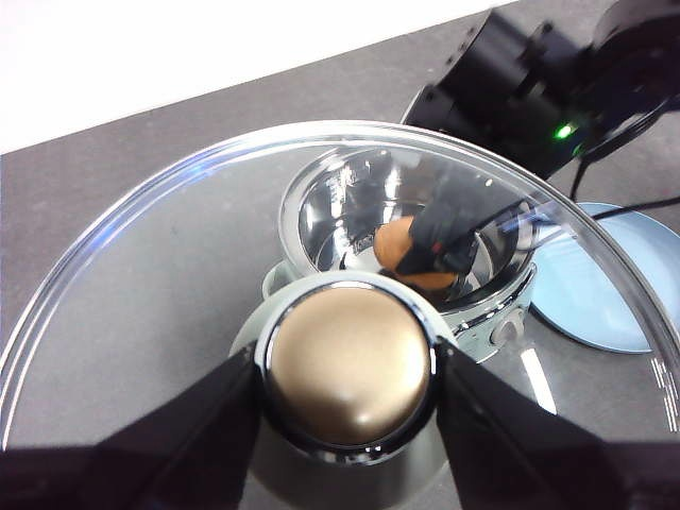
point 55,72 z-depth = 69.2 centimeters
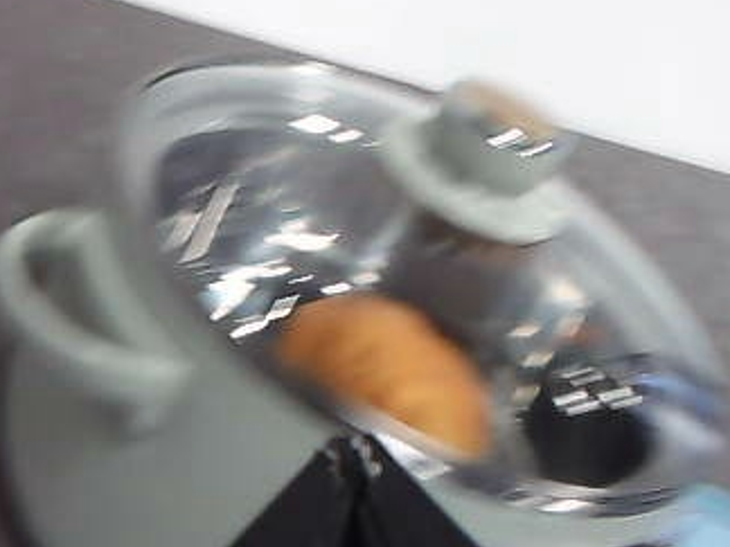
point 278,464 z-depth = 26.9 centimeters
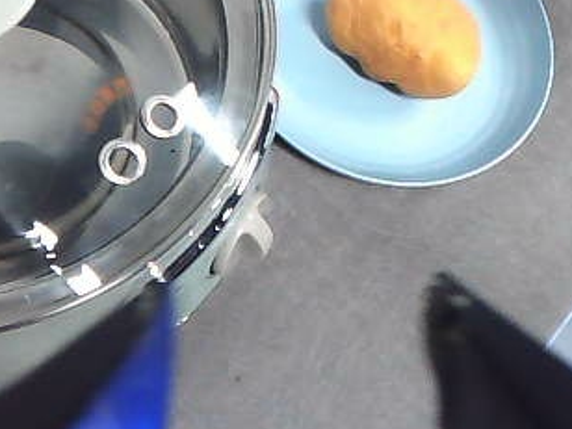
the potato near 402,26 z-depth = 43.9 centimeters
